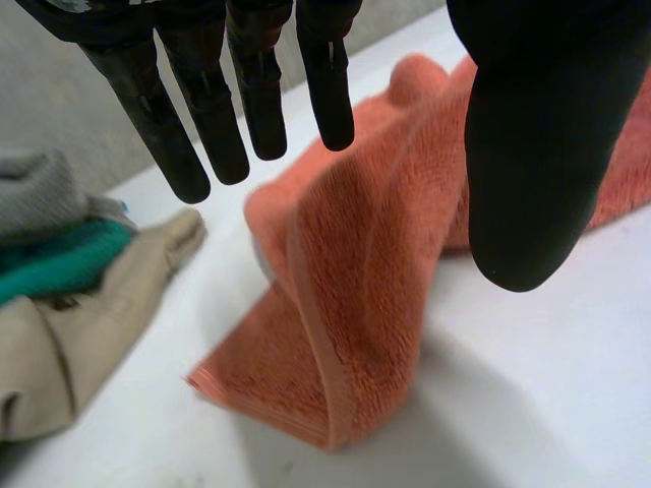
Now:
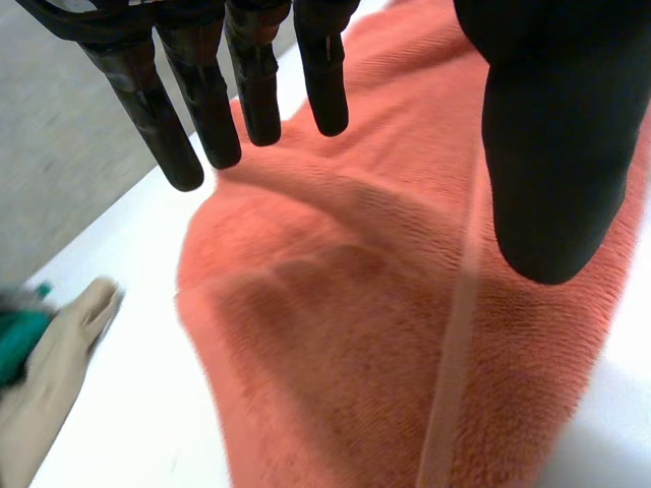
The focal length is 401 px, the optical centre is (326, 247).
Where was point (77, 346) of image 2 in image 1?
[160, 268]
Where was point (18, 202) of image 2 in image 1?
[110, 119]
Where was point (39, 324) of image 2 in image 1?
[121, 239]
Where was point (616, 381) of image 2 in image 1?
out of view
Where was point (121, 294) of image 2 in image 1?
[205, 232]
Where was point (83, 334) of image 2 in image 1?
[167, 259]
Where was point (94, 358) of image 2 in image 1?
[171, 287]
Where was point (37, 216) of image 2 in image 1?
[122, 136]
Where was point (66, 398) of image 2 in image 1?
[143, 318]
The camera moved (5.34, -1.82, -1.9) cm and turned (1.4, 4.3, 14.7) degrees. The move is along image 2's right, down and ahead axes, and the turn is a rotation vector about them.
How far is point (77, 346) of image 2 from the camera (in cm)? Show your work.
Same point in image 1: (160, 268)
Lens distortion: small
Corrected for the turn = (160, 268) rotated by (-1.4, -4.3, -14.7) degrees = (136, 326)
Parallax in x = 136 - 77 = 59 px
Pixels from centre = 136 - 326 = -190 px
Depth = (focal length * move right - pixels from centre * move ahead) / parallax = (401 * 5.34 - (-190) * (-1.9)) / 59 = (2141.34 - 361) / 59 = 1780.34 / 59 = 30.2 cm
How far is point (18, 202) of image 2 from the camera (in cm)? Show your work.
Same point in image 1: (110, 119)
Lens distortion: small
Corrected for the turn = (110, 119) rotated by (-1.4, -4.3, -14.7) degrees = (45, 189)
Parallax in x = 45 - 18 = 27 px
Pixels from centre = 45 - 326 = -281 px
Depth = (focal length * move right - pixels from centre * move ahead) / parallax = (401 * 5.34 - (-281) * (-1.9)) / 27 = (2141.34 - 533.9) / 27 = 1607.44 / 27 = 59.5 cm
